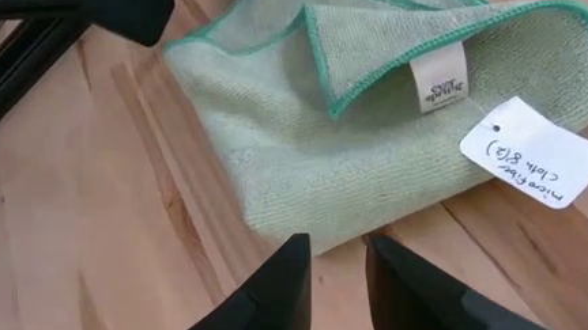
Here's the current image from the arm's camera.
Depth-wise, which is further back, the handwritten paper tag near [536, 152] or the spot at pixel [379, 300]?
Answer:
the handwritten paper tag near [536, 152]
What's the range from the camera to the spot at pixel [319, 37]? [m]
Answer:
0.235 metres
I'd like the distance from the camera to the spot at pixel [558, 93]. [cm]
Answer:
20.0 centimetres
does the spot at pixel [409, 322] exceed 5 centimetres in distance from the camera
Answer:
yes
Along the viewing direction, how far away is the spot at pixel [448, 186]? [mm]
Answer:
200 millimetres
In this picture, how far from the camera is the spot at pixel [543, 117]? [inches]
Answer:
7.9 inches
